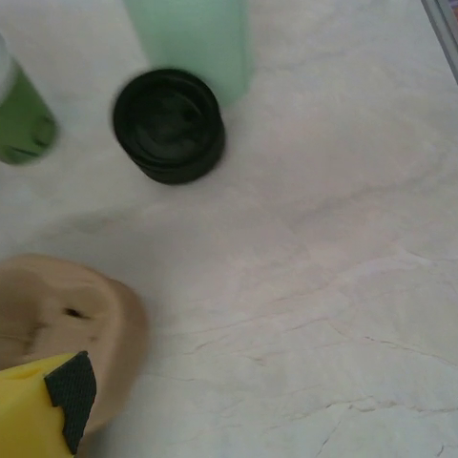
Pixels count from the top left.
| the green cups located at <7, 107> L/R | left |
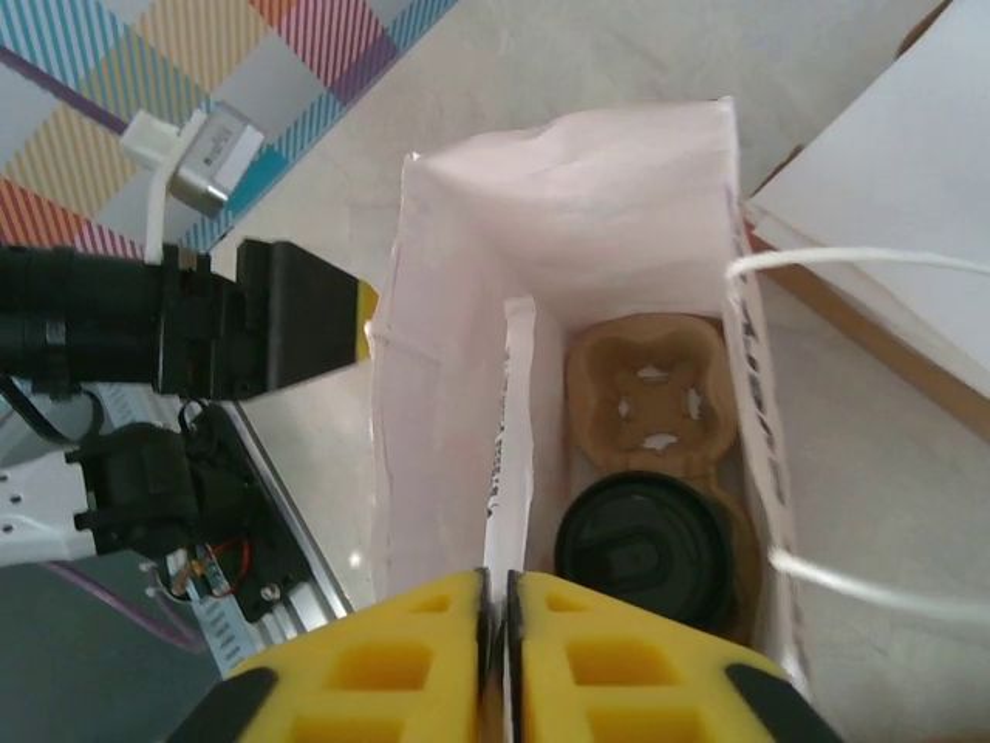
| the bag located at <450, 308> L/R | left |
